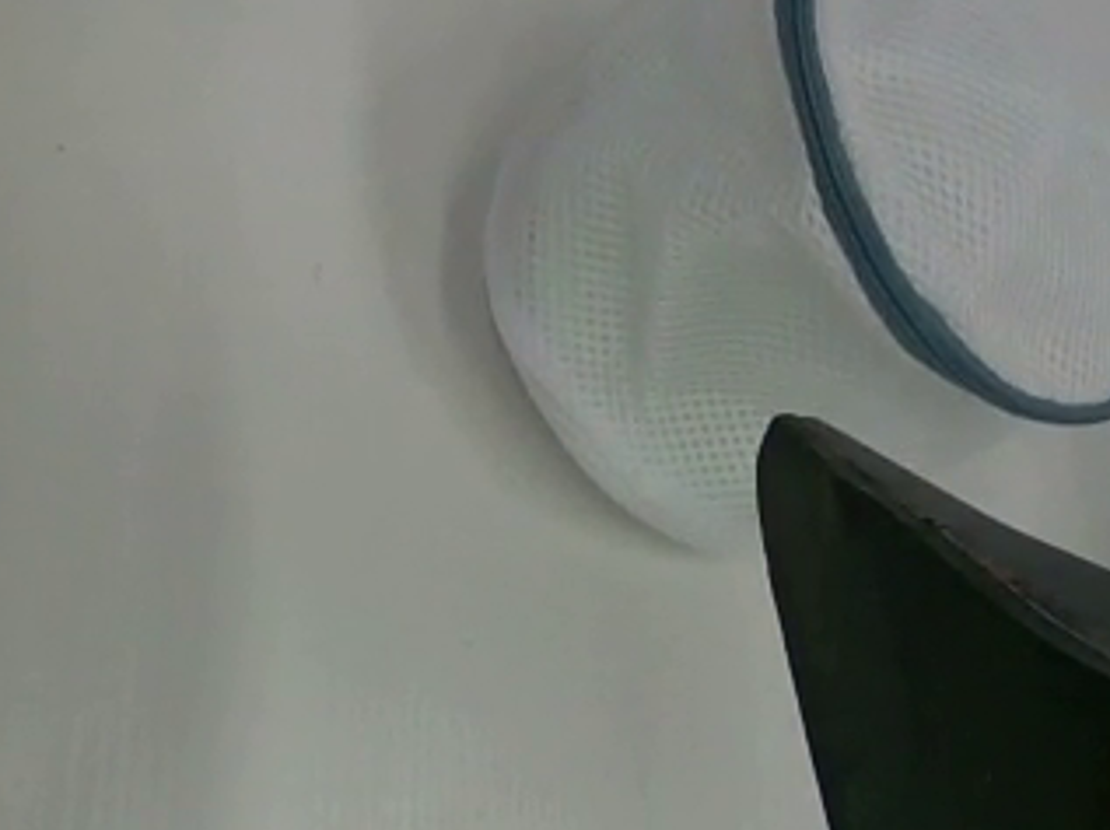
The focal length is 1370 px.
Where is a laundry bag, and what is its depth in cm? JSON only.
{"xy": [814, 190], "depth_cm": 32.0}
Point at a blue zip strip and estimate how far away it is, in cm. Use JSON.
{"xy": [922, 330], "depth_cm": 31.8}
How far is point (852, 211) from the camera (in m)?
0.317
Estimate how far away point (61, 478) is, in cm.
37.4
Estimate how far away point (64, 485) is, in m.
0.374
